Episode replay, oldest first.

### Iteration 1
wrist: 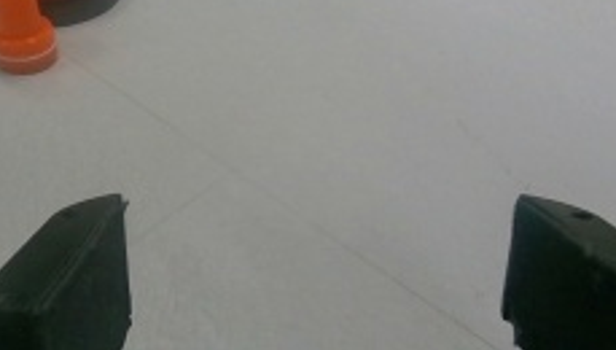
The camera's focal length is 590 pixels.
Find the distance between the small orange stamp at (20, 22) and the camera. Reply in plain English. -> 22.5 cm, roughly.
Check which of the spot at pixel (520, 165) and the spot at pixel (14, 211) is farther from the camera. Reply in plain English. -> I'd go with the spot at pixel (520, 165).
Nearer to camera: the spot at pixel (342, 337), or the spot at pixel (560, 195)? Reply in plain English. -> The nearer one is the spot at pixel (342, 337).

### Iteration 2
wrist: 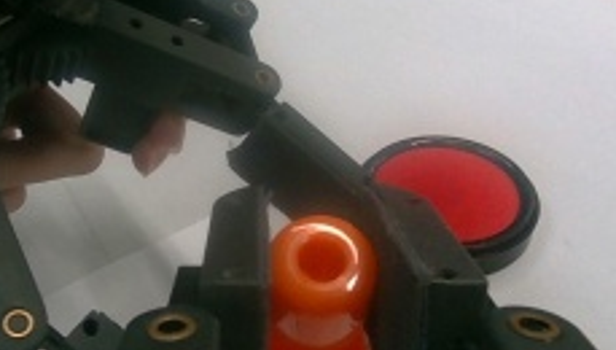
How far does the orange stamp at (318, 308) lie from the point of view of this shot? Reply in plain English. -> I'd estimate 8.0 cm.
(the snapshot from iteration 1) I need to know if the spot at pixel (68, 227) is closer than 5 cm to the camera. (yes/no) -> No

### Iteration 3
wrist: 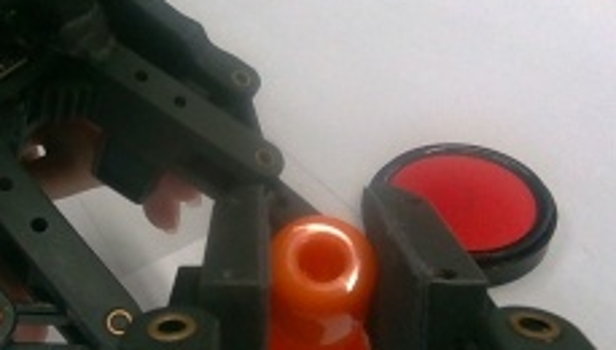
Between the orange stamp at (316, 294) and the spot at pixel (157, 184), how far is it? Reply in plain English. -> Just about 8.2 cm.
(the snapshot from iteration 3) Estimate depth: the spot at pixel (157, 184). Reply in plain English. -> I'd say 15.0 cm.
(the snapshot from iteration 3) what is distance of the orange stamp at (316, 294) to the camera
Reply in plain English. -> That's 8.0 cm.
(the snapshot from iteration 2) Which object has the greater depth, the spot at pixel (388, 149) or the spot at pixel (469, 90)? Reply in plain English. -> The spot at pixel (469, 90) is farther.
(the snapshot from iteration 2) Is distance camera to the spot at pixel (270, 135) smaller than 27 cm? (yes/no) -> Yes
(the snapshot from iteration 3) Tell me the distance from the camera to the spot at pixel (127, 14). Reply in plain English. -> Roughly 13.7 cm.
